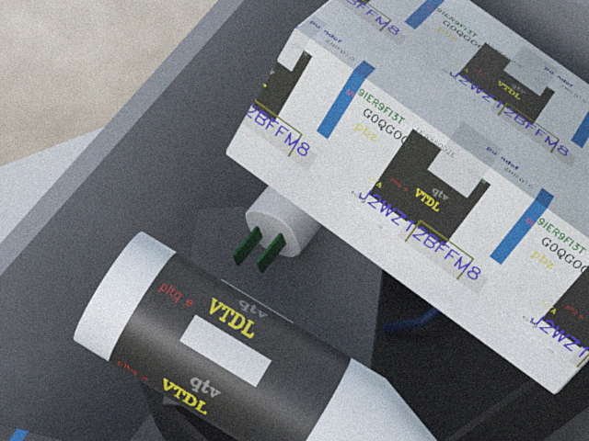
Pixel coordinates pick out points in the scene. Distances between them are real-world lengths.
Calculate the distance from point (278, 274) to point (58, 407).
Answer: ~12.3 centimeters.
Checking: how far is point (278, 274) from my camera right now?
Answer: ~54.1 centimeters.
Point (363, 115) is how far from the camera?
Answer: ~45.5 centimeters.
